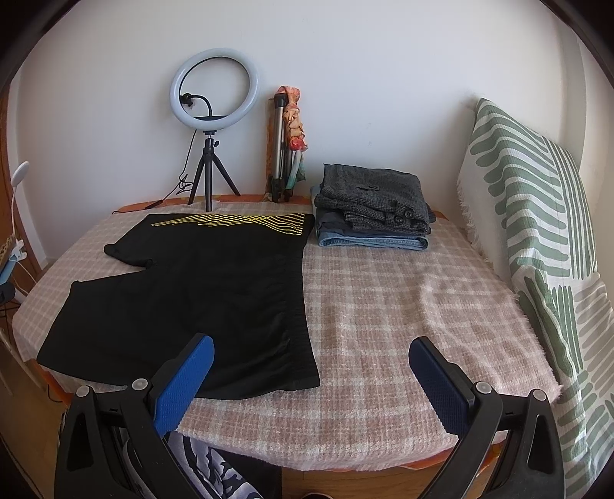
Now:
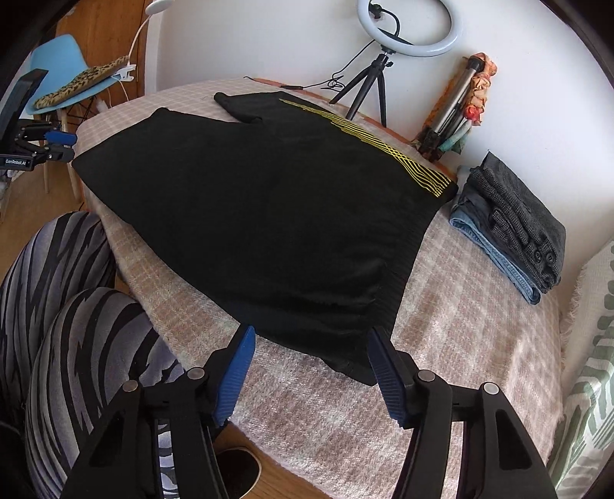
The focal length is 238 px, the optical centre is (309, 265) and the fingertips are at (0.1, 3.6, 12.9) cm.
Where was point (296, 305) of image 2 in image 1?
[248, 371]
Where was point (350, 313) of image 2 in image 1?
[280, 356]
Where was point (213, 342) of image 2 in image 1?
[221, 419]
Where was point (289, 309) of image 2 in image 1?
[247, 376]
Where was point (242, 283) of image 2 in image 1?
[213, 379]
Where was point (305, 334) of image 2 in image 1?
[264, 382]
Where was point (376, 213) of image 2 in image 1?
[262, 284]
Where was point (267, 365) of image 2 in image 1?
[256, 412]
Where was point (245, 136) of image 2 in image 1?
[149, 278]
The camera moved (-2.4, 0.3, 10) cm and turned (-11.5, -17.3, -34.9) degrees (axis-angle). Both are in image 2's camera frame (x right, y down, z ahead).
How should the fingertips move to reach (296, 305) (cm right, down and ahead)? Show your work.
Same point in image 1: (248, 371)
Lens distortion: too large to triangulate
Depth by eye: about 15.8 cm
Right of the camera = (x - centre x) * depth / focal length = (296 - 309) * 15.8 / 238 = -0.9 cm
Down from the camera = (y - centre y) * depth / focal length = (305 - 265) * 15.8 / 238 = 2.7 cm
From the fingertips = (right, down, depth) - fingertips = (-0.9, 2.7, 15.8) - (0.1, 3.6, 12.9) = (-1.0, -0.9, 2.9) cm
Between the fingers? no
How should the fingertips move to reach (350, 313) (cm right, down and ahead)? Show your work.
Same point in image 1: (280, 356)
Lens distortion: too large to triangulate
Depth by eye: about 16.5 cm
Right of the camera = (x - centre x) * depth / focal length = (350 - 309) * 16.5 / 238 = 2.8 cm
Down from the camera = (y - centre y) * depth / focal length = (313 - 265) * 16.5 / 238 = 3.3 cm
From the fingertips = (right, down, depth) - fingertips = (2.8, 3.3, 16.5) - (0.1, 3.6, 12.9) = (2.7, -0.3, 3.6) cm
Between the fingers? no
